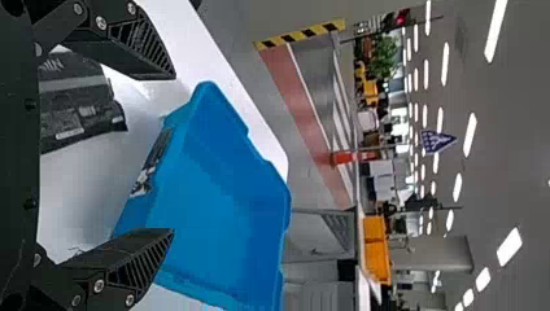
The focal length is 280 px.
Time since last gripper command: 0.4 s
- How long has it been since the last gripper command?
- 0.4 s
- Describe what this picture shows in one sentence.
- A sideways view from a robot gripper shows a blue plastic bin and a black packet on a white table, with a large indoor space with ceiling lights, a traffic cone and a road-style sign in the background.
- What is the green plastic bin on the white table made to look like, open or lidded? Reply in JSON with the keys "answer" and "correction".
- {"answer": "open", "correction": "The plastic bin is blue, not green."}
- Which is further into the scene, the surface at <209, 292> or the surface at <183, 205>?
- Farther: the surface at <183, 205>
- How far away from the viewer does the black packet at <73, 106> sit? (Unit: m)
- I'd estimate 0.25 meters.
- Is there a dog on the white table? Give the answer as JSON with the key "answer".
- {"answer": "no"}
